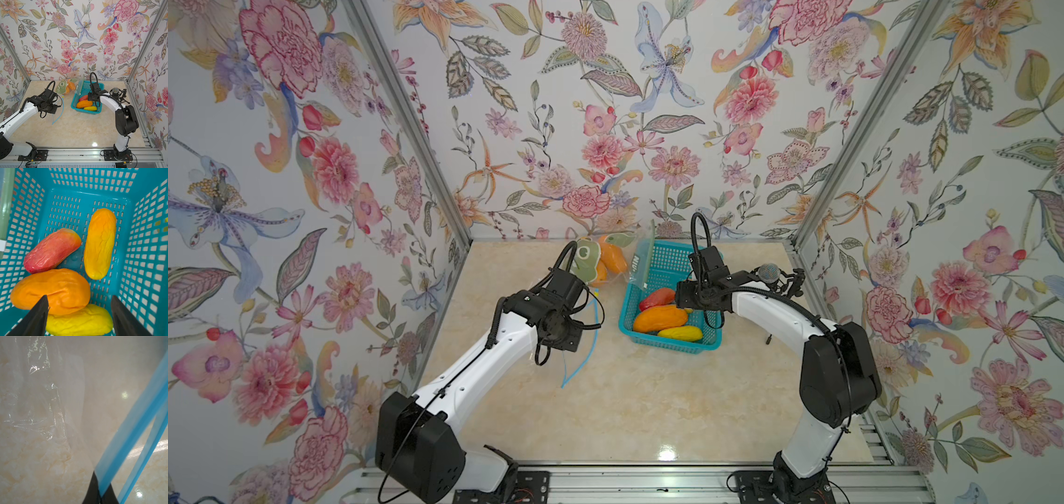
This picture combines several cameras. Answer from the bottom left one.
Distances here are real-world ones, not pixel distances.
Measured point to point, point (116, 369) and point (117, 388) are 4.2 cm apart.
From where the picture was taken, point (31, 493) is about 30.4 cm away.
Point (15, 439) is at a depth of 29.3 cm.
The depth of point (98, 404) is 22.8 cm.
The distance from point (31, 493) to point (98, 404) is 30.3 cm.
